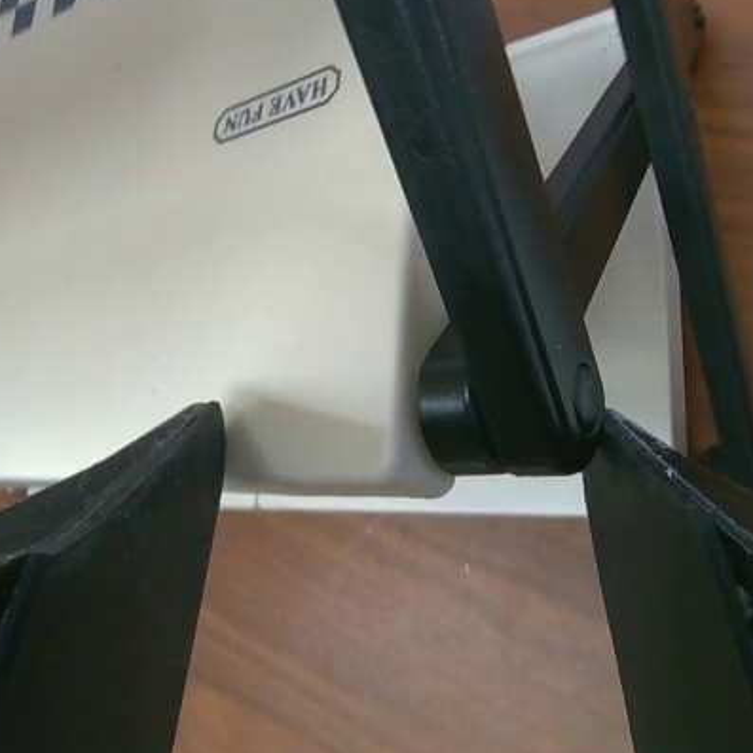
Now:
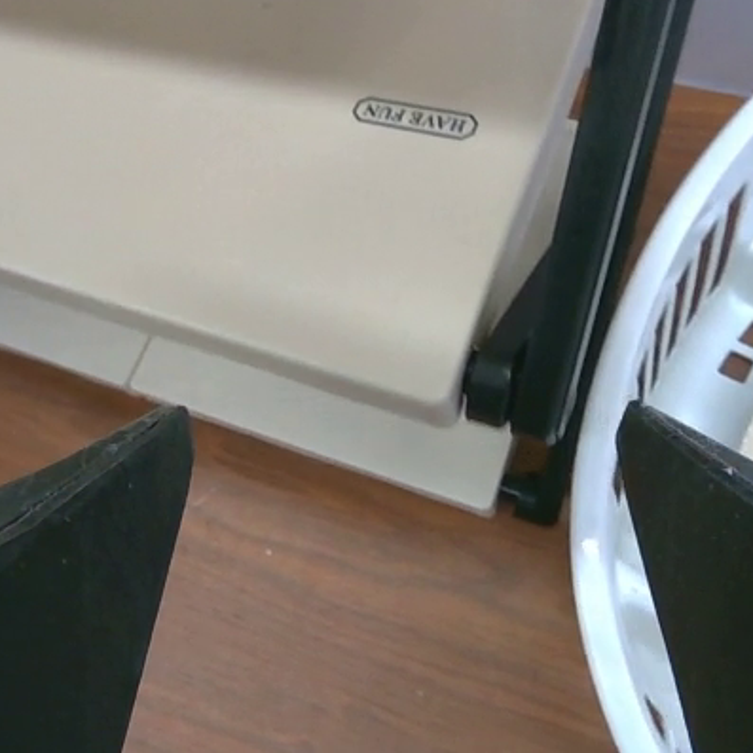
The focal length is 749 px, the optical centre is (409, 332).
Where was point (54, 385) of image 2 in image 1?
hidden
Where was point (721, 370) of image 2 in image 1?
out of view
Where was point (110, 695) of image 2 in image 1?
on the gripper
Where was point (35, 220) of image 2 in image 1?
[55, 271]
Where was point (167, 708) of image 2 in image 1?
[377, 732]
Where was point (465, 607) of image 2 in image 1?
hidden
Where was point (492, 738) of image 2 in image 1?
out of view
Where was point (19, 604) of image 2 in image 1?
on the gripper
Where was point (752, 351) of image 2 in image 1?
out of view
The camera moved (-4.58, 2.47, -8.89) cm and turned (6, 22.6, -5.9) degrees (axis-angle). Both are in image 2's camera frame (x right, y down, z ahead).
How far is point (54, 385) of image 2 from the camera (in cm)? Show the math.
In image 1: hidden, so can't triangulate
Estimated depth: about 48.8 cm
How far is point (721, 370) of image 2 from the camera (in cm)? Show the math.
In image 1: out of view, so can't triangulate
Estimated depth: about 40.9 cm
